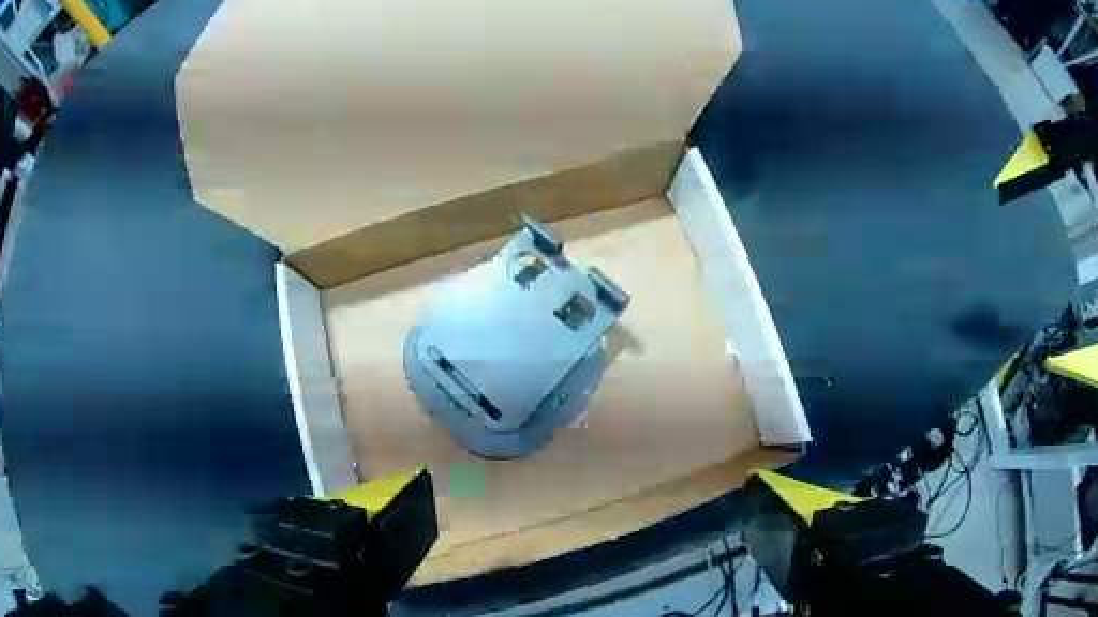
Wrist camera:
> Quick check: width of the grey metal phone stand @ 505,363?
About 7.9 cm across.
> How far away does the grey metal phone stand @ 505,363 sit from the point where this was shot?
I'd say 18.1 cm.
